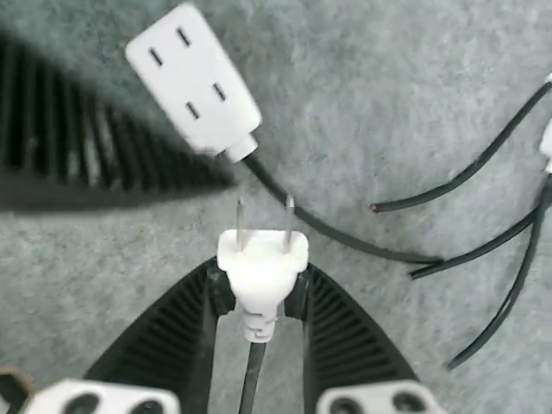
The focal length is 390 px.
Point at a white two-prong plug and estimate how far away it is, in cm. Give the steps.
Position in the image: (261, 258)
Edges: (229, 280), (308, 251)
Size in pixels = √((308 - 229)² + (280 - 251)²) = 84 px
Actual size ≈ 2.6 cm
Depth = focal length × actual size / size in pixels = 390 × 2.6 / 84 = 12.1 cm
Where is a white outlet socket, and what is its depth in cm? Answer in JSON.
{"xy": [194, 78], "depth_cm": 15.1}
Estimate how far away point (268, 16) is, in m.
0.170
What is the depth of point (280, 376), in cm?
20.7
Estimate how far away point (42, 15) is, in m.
0.149
